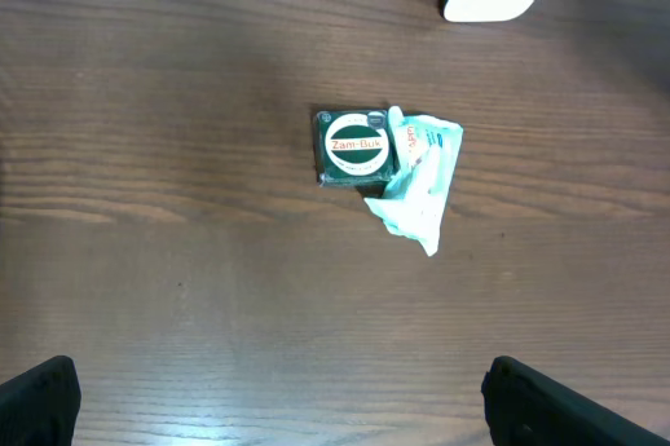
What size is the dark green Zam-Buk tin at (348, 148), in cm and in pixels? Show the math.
Physical span ≈ 6.5 cm
Edge pixels: (316, 149), (391, 147)
Span in the image = √((391 - 316)² + (149 - 147)²) = 75 px
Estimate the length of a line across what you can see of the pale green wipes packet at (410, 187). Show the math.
Physical span ≈ 10.9 cm
Edge pixels: (398, 235), (430, 116)
Span in the image = √((430 - 398)² + (235 - 116)²) = 123 px
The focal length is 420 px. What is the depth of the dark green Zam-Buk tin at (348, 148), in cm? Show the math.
Distance = focal length × physical span / span in the image = 420 × 6.5 / 75 = 36.4 cm
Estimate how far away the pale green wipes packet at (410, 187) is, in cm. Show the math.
Distance = focal length × physical span / span in the image = 420 × 10.9 / 123 = 37.2 cm
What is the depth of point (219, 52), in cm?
39.1
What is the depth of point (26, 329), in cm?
33.8
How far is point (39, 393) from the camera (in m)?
0.081
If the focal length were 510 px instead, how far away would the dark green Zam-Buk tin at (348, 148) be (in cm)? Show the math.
Distance = focal length × physical span / span in the image = 510 × 6.5 / 75 = 44.2 cm
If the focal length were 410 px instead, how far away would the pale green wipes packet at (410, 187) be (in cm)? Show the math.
Distance = focal length × physical span / span in the image = 410 × 10.9 / 123 = 36.3 cm
